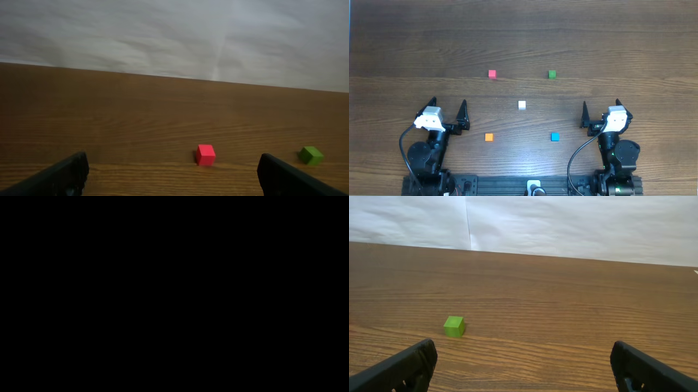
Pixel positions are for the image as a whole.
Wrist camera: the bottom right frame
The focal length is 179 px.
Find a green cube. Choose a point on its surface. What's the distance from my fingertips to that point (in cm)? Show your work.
Where the fingertips would meet: pixel (523, 350), depth ≈ 9.9 cm
Green cube: pixel (454, 326), depth ≈ 31.0 cm
Forward = object depth − fingertip depth = 31.0 − 9.9 = 21.1 cm
Right of the fingertips ≈ -11.9 cm
Down from the fingertips ≈ 2.4 cm
Distance = √(forward² + right² + down²) = √(21.1² + (-11.9)² + 2.4²) = 24.3 cm
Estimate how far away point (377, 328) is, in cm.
32.8
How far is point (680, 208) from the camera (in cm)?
52.3
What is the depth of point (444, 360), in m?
0.28
